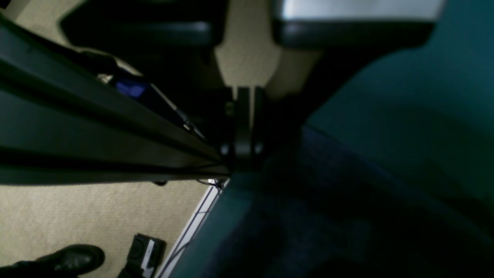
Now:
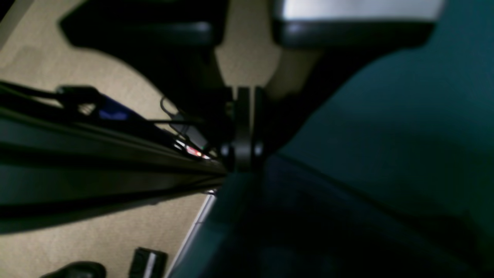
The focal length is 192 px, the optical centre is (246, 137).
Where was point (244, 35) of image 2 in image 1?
[254, 29]
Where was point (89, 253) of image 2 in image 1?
[88, 236]
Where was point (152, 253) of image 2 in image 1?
[151, 240]
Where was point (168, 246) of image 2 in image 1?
[167, 234]
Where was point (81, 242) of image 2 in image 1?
[80, 225]
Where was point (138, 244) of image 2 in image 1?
[137, 231]
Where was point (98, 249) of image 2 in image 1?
[97, 233]
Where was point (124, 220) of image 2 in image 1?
[125, 205]
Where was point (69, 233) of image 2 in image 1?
[69, 216]
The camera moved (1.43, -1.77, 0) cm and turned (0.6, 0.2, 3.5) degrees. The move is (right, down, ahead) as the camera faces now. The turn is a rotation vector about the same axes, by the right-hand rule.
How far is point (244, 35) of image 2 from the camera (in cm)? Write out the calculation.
Match in image 1: (254, 29)
Lens distortion: small
With the camera's turn undone = (254, 29) rotated by (-0.6, -0.2, -3.5) degrees = (247, 31)
Parallax in y = 31 - 35 = -4 px, too small to triangulate
Depth ≈ 100.5 cm
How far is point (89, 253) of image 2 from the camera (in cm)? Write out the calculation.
Match in image 1: (88, 236)
Lens distortion: too large to triangulate
Depth ≈ 84.6 cm
